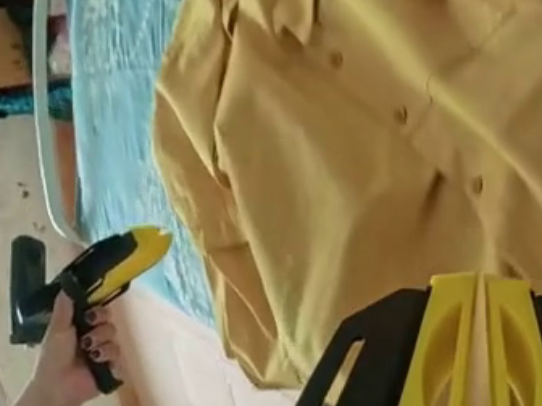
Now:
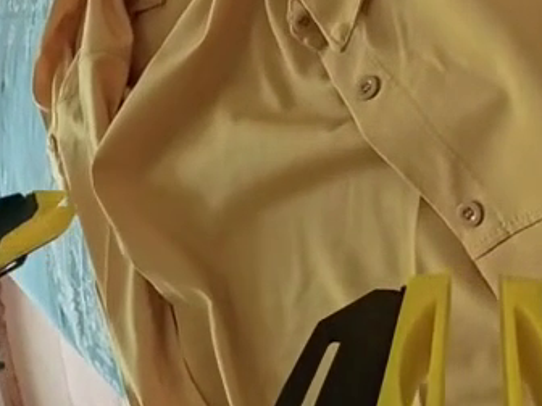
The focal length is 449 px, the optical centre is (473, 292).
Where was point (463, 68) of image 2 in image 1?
[368, 31]
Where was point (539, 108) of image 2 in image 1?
[406, 40]
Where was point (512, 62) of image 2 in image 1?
[389, 19]
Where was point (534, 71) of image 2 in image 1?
[400, 20]
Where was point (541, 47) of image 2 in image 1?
[403, 5]
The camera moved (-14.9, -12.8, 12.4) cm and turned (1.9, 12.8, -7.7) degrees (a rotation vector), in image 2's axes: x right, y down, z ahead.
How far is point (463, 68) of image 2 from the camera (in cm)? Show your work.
Same point in image 1: (368, 31)
Lens distortion: too large to triangulate
Depth by eye ≈ 25.1 cm
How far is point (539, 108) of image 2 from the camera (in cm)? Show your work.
Same point in image 1: (406, 40)
Lens distortion: too large to triangulate
Depth by eye ≈ 23.6 cm
